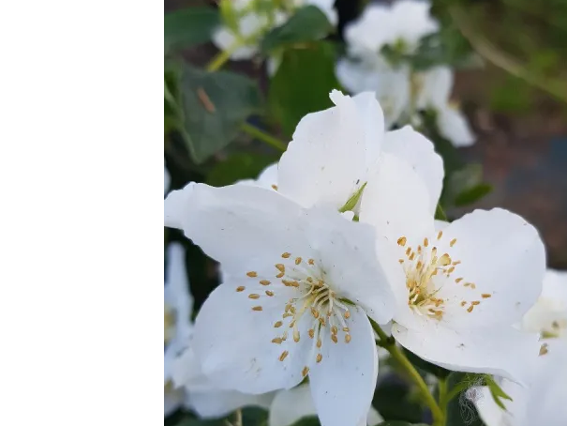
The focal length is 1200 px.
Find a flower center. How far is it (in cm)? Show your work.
Position in the image: (304, 305)
Edge pixels: (275, 266), (335, 342)
Apparent size = √((335 - 275)² + (342 - 266)²) = 97 px
True size ≈ 1.7 cm
Depth = focal length × true size / apparent size = 1200 × 1.7 / 97 = 21.0 cm
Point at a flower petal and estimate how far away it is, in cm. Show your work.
Position in the image: (468, 345)
Edge pixels: (395, 336), (537, 355)
Apparent size = √((537 - 395)² + (355 - 336)²) = 143 px
True size ≈ 2.4 cm
Depth = focal length × true size / apparent size = 1200 × 2.4 / 143 = 20.1 cm
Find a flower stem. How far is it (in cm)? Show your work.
Position in the image: (411, 373)
Edge pixels: (372, 320), (444, 423)
Apparent size = √((444 - 372)² + (423 - 320)²) = 126 px
True size ≈ 2.2 cm
Depth = focal length × true size / apparent size = 1200 × 2.2 / 126 = 21.0 cm
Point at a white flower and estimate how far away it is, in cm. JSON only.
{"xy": [288, 297], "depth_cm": 21.0}
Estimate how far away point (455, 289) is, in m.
0.22
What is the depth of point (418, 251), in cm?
21.1
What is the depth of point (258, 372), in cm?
21.1
